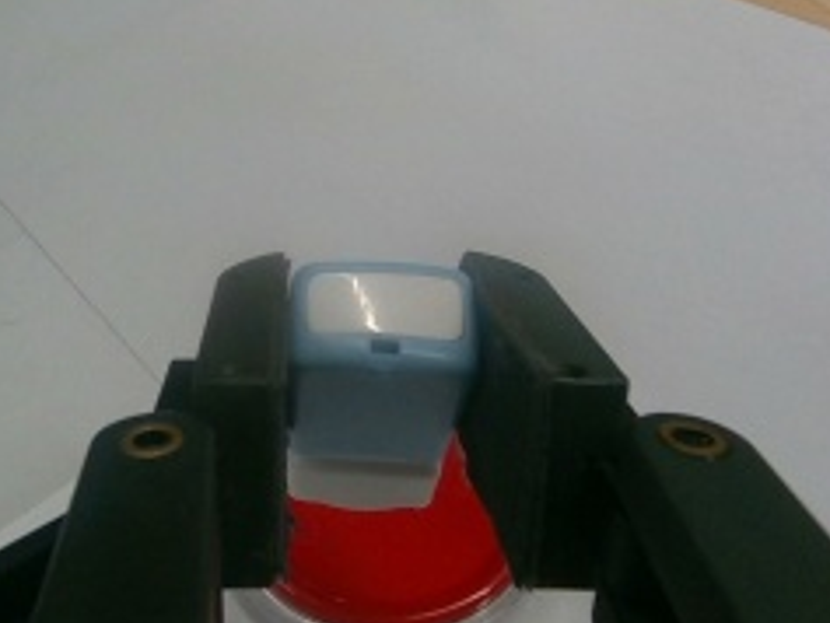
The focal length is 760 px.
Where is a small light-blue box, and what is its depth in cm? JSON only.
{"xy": [383, 316], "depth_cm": 9.1}
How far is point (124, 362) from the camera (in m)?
0.224
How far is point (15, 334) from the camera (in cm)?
23.4
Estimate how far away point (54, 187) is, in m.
0.280
